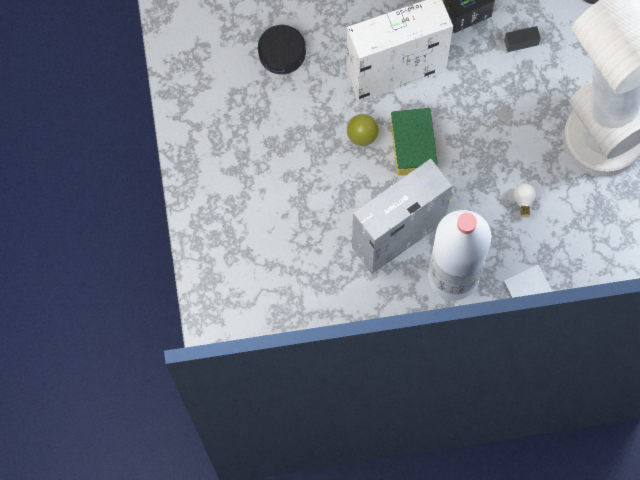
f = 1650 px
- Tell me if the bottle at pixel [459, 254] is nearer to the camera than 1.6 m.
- No.
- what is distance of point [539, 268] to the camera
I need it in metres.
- It's about 2.84 m away.
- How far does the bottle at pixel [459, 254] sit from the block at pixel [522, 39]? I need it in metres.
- roughly 0.53 m
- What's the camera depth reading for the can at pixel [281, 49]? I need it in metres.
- I'd say 2.93 m.
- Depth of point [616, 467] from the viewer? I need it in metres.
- Approximately 3.60 m.
